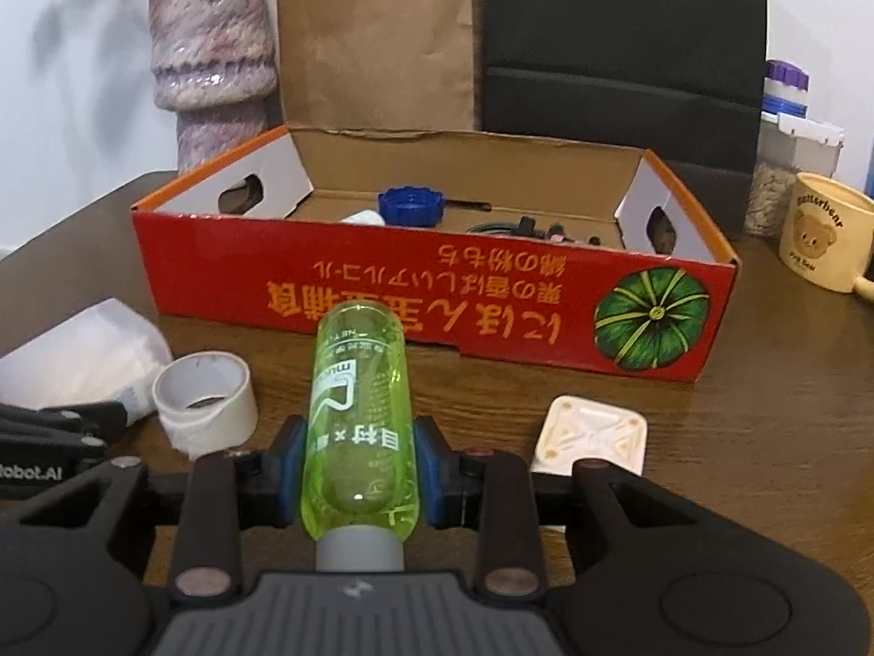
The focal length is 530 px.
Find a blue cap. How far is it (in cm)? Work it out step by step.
Location: (410, 206)
Edges: (377, 205), (444, 208)
Apparent span = √((444 - 377)² + (208 - 205)²) = 67 px
Real span ≈ 5.3 cm
Depth = focal length × real span / apparent span = 530 × 5.3 / 67 = 41.9 cm
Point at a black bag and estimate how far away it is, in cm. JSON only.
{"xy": [624, 14], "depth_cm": 34.1}
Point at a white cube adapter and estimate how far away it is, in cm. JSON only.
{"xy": [588, 434], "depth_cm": 17.2}
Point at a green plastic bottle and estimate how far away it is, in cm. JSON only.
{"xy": [359, 416], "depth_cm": 12.9}
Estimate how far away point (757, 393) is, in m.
0.222
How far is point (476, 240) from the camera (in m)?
0.231
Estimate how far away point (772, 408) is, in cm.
21.1
